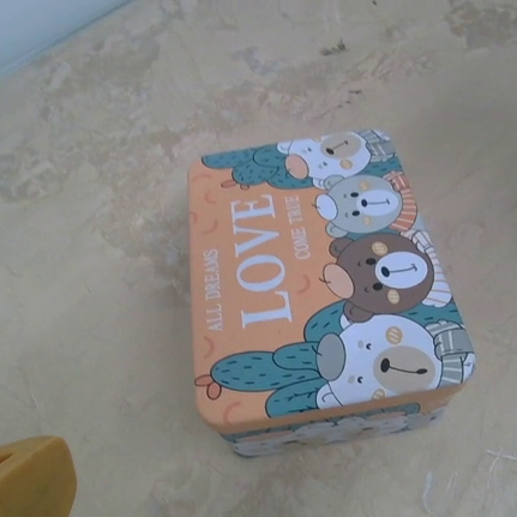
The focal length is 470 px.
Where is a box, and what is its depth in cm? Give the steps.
Position in the image: (329, 334)
Opposite edges: (192, 312), (442, 269)
Size in the image = √((442 - 192)² + (312 - 269)²) = 254 px
Real size ≈ 12.7 cm
Distance = focal length · real size / size in the image = 470 · 12.7 / 254 = 23.5 cm
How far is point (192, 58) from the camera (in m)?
0.49
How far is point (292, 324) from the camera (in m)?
0.23
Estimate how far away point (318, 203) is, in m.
0.27
